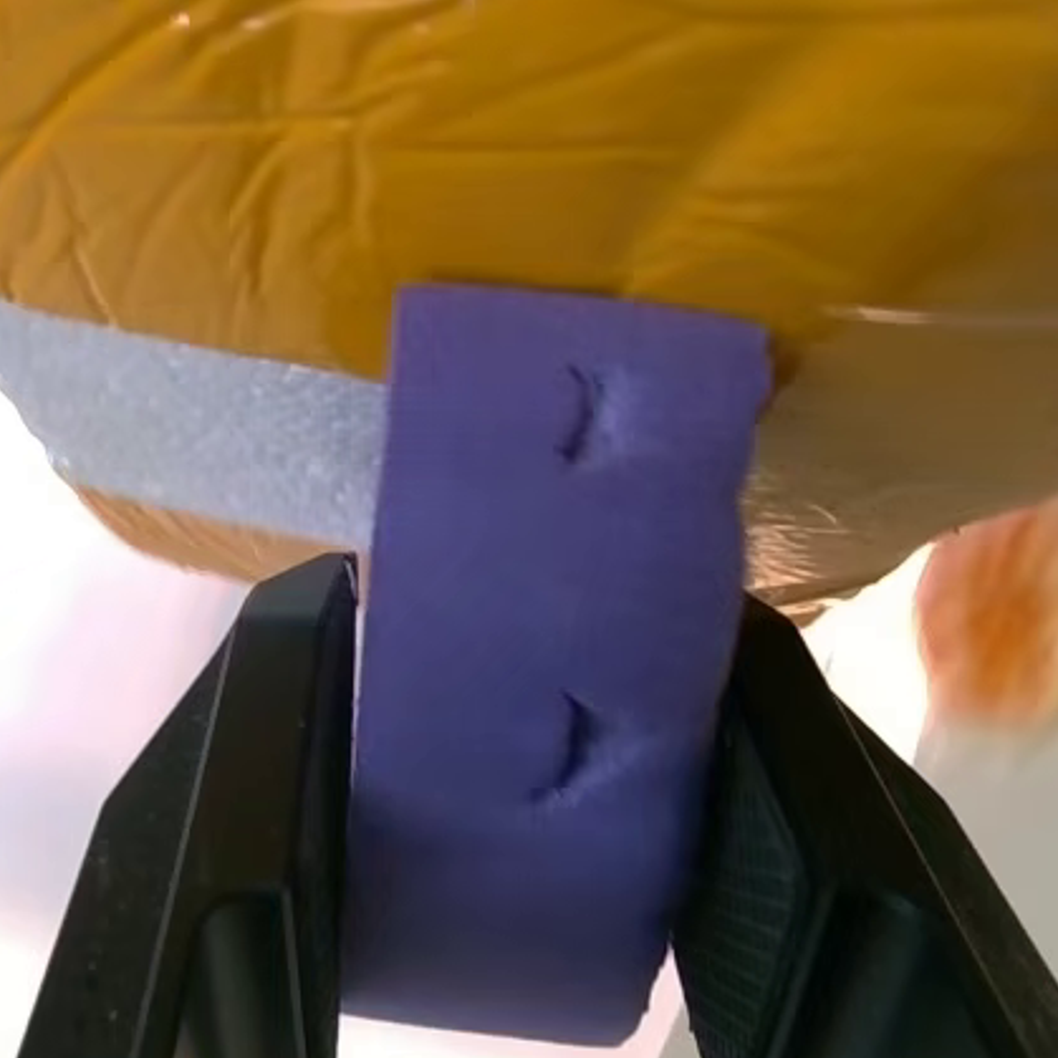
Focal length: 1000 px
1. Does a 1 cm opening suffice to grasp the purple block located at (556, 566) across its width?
nope
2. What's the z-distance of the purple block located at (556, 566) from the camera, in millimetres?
66
